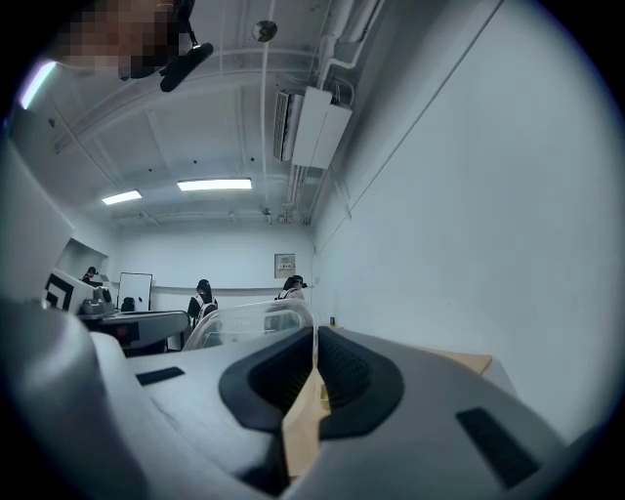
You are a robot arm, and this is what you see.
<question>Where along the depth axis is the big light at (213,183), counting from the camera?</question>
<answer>Depth: 1.918 metres.</answer>
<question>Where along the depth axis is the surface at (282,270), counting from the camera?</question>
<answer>Depth: 3.345 metres.</answer>
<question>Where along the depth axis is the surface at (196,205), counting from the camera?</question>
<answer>Depth: 2.846 metres.</answer>
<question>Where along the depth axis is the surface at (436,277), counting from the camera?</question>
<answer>Depth: 0.736 metres.</answer>
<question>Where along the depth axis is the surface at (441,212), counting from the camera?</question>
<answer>Depth: 0.695 metres.</answer>
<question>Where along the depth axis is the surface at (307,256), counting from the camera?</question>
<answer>Depth: 3.595 metres.</answer>
